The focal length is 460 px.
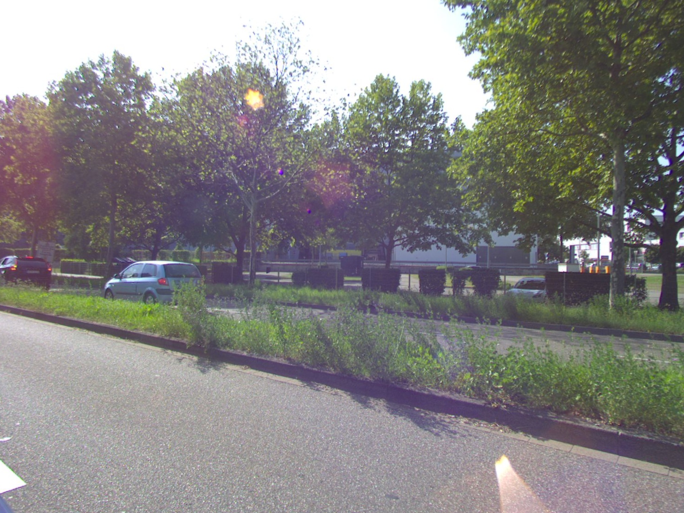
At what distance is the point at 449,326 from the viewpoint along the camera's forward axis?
11535 mm

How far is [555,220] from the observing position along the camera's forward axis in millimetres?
20335

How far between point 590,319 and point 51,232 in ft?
160

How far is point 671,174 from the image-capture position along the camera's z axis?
18.0 m

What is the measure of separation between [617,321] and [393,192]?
1628 centimetres

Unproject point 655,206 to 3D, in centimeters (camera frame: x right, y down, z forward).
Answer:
(1246, -194, 1849)

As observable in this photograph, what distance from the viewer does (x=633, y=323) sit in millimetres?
10403

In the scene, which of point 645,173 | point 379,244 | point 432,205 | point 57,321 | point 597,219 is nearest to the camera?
point 57,321

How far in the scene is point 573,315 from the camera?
39.0ft

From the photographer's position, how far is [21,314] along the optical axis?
11449mm

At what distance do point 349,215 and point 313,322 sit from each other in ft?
48.1

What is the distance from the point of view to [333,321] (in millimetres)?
12279

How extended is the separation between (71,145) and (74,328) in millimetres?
23218

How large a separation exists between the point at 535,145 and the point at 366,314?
23.9 feet

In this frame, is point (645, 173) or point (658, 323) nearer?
point (658, 323)

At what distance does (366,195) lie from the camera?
27025 millimetres

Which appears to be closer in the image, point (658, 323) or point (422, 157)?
point (658, 323)

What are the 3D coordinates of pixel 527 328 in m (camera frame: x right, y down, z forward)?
(4.57, 1.73, 11.47)

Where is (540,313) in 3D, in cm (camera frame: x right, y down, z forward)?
(508, 141, 1190)

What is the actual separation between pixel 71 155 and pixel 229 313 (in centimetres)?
2592

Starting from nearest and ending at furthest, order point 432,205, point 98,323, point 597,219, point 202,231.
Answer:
point 98,323 → point 432,205 → point 202,231 → point 597,219

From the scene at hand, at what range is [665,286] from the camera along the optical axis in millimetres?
19421

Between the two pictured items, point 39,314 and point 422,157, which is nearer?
point 39,314
